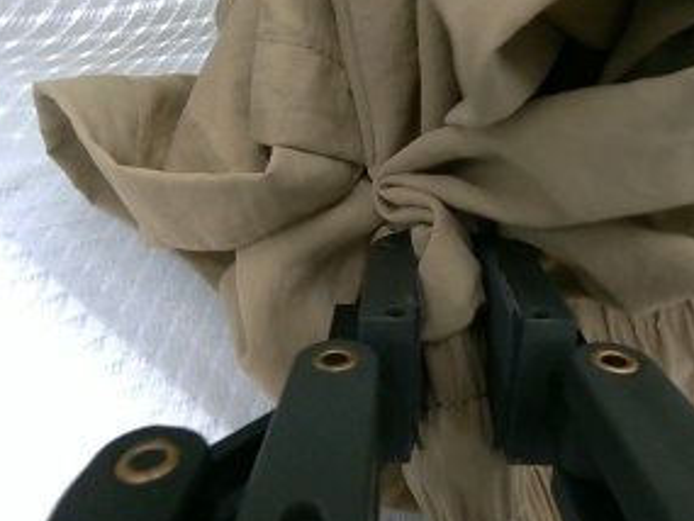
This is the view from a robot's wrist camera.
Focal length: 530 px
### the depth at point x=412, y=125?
9.0 cm.

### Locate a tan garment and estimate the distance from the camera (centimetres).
x=614, y=152, 7.2 cm

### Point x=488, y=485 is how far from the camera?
8.3 cm.

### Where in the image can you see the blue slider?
Not in view.

